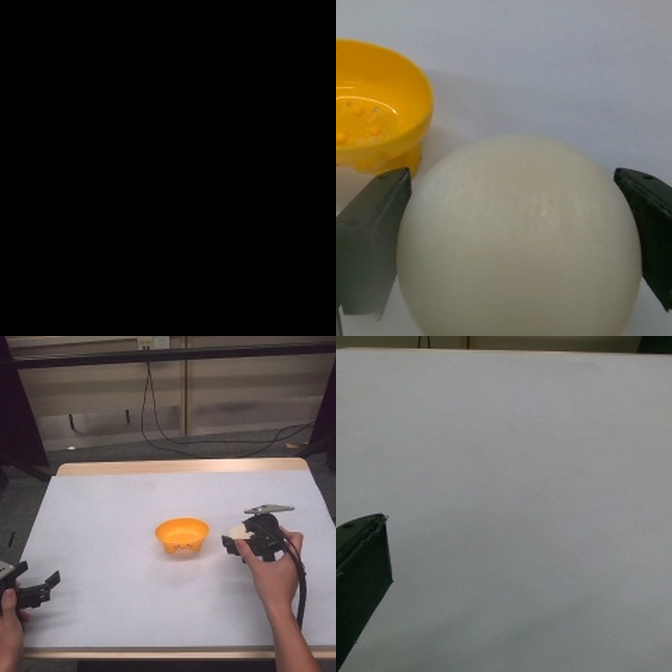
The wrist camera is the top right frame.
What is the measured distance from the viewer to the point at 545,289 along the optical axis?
6.4cm

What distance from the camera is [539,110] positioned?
215 millimetres

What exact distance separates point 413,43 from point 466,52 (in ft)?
0.157

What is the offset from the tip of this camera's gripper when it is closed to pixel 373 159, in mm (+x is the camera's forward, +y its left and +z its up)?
(34, 67, 13)

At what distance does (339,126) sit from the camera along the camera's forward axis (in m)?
0.185

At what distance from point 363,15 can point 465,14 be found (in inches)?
3.85

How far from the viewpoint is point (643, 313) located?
0.495ft

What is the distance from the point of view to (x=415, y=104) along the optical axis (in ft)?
0.574

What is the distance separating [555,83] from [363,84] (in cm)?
13.4

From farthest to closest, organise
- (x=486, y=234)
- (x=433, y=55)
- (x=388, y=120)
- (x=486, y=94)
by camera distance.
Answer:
(x=433, y=55) > (x=486, y=94) > (x=388, y=120) > (x=486, y=234)

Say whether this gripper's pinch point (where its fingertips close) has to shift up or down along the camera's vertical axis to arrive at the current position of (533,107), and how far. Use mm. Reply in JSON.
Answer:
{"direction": "up", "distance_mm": 51}

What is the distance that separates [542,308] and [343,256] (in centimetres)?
4.4

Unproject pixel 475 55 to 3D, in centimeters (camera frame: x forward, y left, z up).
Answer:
(24.3, 2.3, 9.1)

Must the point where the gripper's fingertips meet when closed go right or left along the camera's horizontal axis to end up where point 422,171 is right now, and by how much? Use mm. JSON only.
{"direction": "left", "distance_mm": 55}

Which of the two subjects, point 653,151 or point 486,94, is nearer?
point 653,151

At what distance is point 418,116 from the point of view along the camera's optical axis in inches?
6.85

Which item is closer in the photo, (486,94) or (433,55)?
(486,94)

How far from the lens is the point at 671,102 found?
214 mm

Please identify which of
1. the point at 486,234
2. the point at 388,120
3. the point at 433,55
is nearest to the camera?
the point at 486,234

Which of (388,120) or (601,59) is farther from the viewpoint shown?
(601,59)

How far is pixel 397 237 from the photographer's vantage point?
0.266 feet

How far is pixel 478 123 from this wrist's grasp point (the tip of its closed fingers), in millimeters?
108

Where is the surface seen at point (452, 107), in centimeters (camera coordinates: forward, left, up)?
(21.9, 3.7, 4.4)

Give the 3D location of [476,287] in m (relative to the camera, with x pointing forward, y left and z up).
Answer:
(0.064, 0.006, -0.026)

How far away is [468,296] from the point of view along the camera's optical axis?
6.4 centimetres

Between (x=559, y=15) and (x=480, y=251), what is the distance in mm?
248
